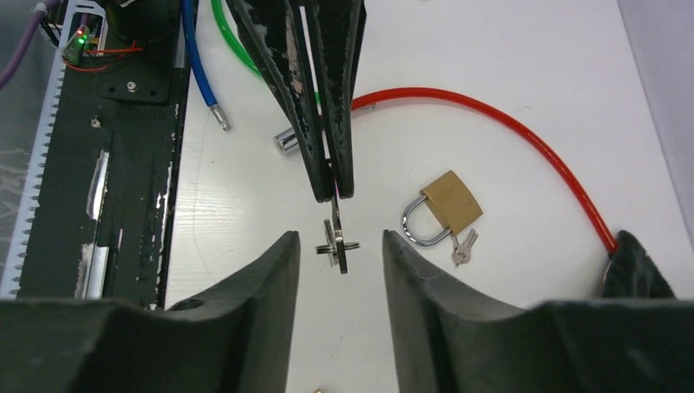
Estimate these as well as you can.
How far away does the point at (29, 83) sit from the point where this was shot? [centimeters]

About 36.3 centimeters.

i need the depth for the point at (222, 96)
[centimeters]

Depth: 41.0 centimeters.

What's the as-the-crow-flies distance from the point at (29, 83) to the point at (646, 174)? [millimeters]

~806 millimeters

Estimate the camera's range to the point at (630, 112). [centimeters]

It's about 56.3 centimeters away.

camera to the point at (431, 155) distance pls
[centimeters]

45.2 centimeters from the camera.

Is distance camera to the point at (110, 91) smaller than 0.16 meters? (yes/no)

no

